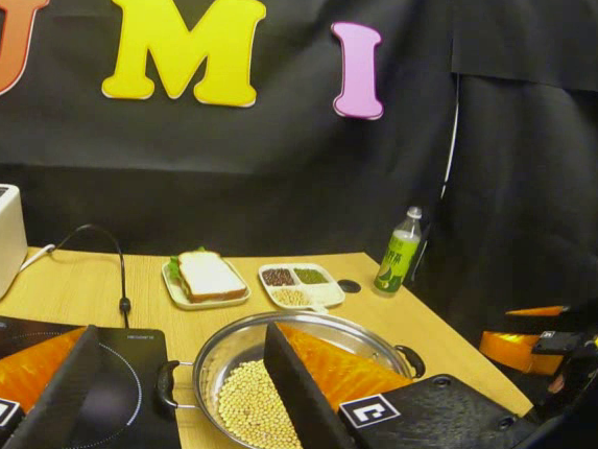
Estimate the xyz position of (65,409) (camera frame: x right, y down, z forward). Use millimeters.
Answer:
(-67, 74, 74)

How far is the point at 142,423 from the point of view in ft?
0.813

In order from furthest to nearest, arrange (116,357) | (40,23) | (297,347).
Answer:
(40,23) > (116,357) > (297,347)

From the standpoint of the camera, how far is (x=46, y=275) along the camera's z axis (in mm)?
454

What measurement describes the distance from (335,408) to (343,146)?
0.789 meters

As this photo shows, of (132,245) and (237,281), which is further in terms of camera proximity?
(132,245)

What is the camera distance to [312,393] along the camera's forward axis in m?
0.097

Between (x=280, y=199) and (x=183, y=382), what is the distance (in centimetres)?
54.6

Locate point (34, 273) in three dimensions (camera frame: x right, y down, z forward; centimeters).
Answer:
(-44.9, 11.6, 44.6)

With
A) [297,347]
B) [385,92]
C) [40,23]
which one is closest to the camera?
[297,347]

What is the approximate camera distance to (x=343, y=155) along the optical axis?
828mm

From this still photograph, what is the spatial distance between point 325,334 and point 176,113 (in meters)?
0.549

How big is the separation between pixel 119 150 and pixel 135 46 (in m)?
0.258

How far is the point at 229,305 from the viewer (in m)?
0.532

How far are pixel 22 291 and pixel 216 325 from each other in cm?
32.3

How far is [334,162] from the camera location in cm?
82.3

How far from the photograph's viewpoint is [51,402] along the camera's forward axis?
6.6 centimetres

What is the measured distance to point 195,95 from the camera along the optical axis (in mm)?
627

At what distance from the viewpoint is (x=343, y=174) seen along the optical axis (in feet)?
2.788

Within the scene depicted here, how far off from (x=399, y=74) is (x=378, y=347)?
2.540 ft

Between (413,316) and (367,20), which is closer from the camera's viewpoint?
(413,316)

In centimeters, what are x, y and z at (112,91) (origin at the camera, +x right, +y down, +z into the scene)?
(-36.4, -30.7, 54.4)
